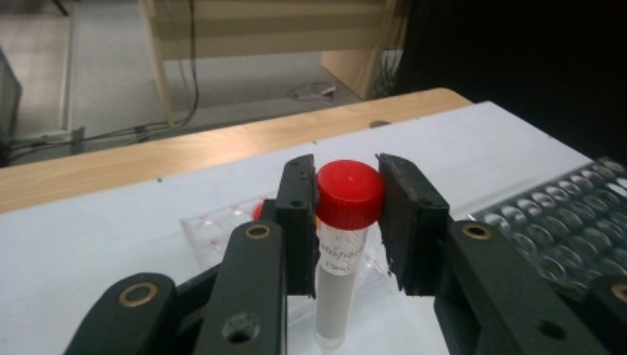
The z-distance from the camera to the red cap at <349, 194> is 9.8 centimeters.
The distance between the lens and the surface at <397, 142> is 46.8 centimeters.
Looking through the camera, the surface at <237, 95> is about 192.9 centimeters away.
Looking through the camera, the surface at <126, 99> is about 174.3 centimeters away.
Measured in 3D, the distance from the surface at <482, 230> to the red cap at <349, 194> is 3.8 centimeters.
The camera sees the surface at <62, 98> at a depth of 167.7 centimeters.
The surface at <275, 216> appears at a camera distance of 7.9 centimeters.
In this image, the depth of the surface at <482, 230> is roughly 7.3 centimeters.
